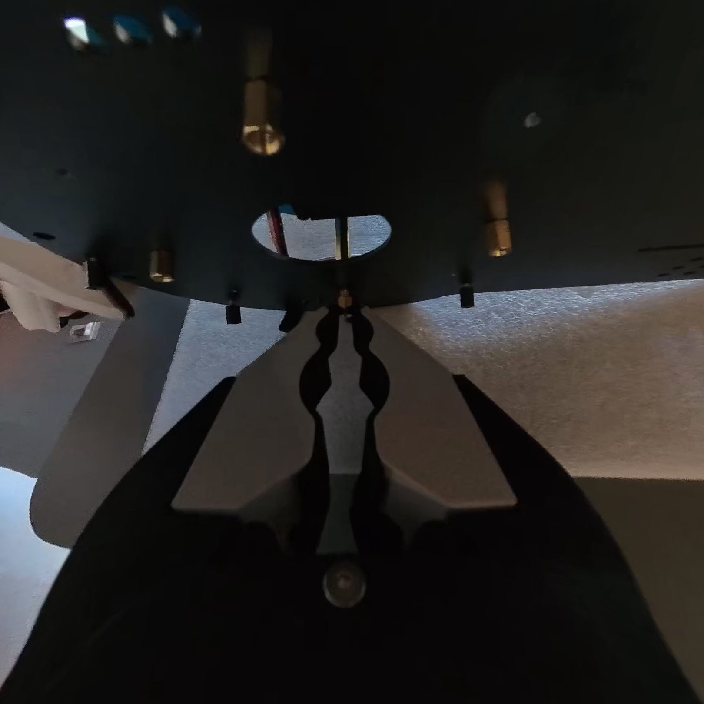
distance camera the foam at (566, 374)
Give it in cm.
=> Approx. 14.4 cm
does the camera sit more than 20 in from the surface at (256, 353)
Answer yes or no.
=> No
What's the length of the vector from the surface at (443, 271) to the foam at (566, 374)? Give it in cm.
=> Approx. 6.8 cm
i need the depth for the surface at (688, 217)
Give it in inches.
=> Approx. 3.7 in
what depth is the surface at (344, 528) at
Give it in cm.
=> Approx. 13.5 cm
